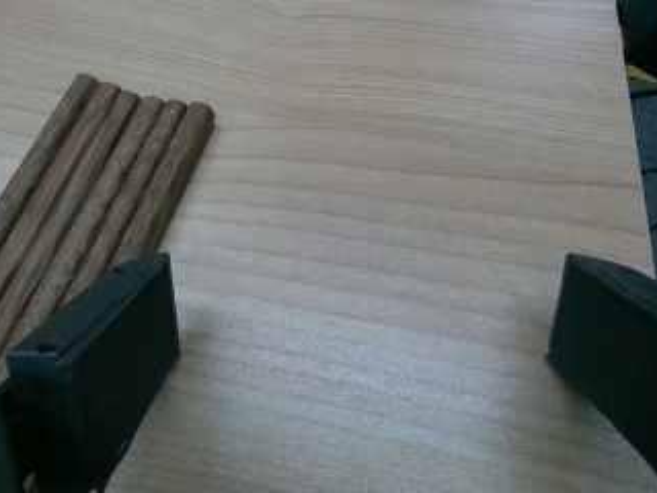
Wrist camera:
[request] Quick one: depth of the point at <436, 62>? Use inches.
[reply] 5.7
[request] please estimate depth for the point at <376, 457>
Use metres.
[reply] 0.090
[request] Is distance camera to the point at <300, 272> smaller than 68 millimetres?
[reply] nope
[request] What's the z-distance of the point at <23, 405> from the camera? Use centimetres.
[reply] 5.7
